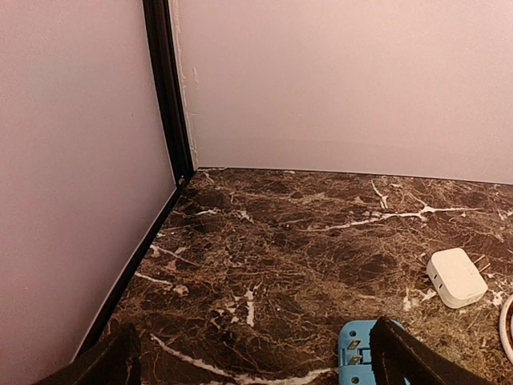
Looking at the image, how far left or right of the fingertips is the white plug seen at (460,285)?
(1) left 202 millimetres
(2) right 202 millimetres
(2) right 202 millimetres
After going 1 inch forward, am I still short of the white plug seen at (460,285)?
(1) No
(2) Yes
(2) Yes
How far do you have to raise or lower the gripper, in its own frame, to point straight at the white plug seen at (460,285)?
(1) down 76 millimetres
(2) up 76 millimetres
(1) down 76 millimetres
